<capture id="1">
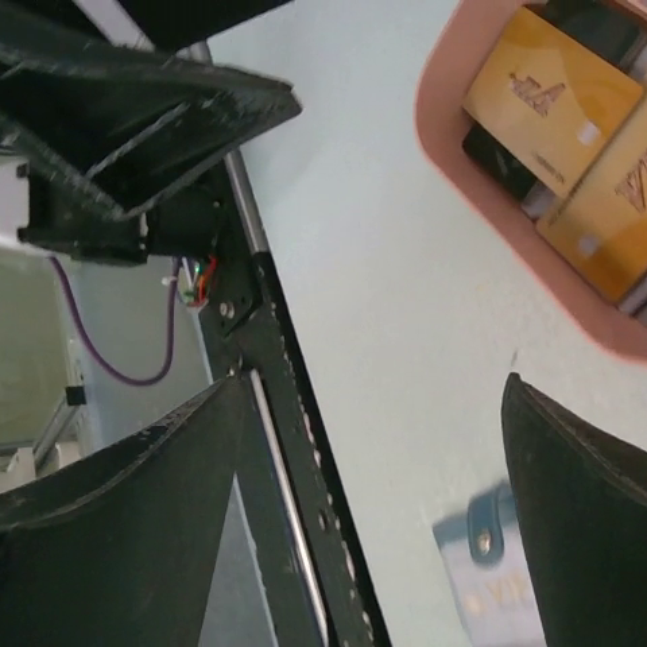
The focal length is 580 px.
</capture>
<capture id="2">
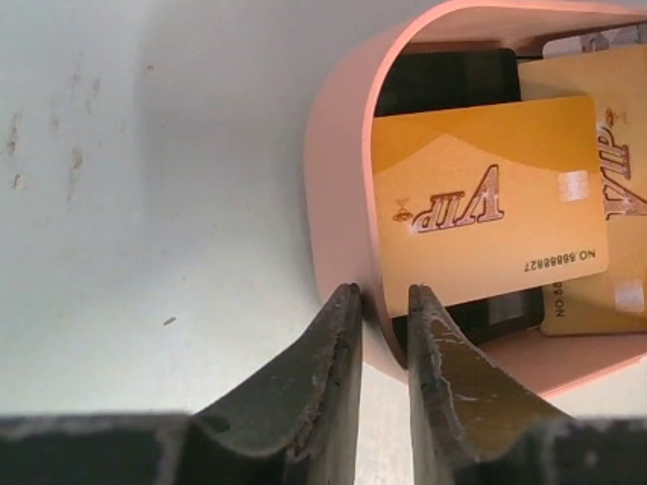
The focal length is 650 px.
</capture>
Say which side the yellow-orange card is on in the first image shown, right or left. right
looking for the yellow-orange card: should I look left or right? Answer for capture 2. right
